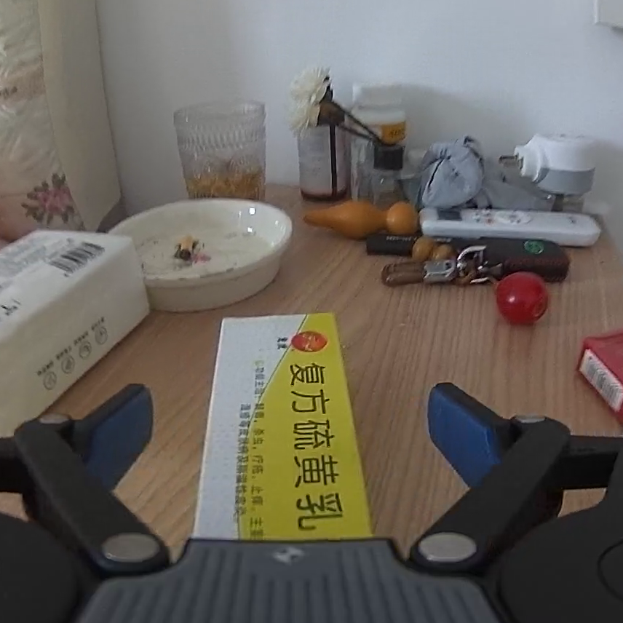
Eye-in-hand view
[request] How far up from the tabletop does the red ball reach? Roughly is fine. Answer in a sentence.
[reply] It's 3 cm tall.
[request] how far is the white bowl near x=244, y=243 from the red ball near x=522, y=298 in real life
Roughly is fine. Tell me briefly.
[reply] 20 cm or so.
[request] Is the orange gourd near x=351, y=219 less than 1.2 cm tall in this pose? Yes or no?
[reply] no
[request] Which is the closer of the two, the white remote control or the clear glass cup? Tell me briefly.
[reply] Closer: the white remote control
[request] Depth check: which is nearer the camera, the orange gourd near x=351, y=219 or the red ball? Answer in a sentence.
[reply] The red ball is closer to the camera.
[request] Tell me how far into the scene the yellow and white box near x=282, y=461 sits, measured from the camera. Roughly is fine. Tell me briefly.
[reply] Depth: 17 cm.
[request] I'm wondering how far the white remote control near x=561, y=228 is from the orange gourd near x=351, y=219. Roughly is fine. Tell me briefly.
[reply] Just about 16 cm.
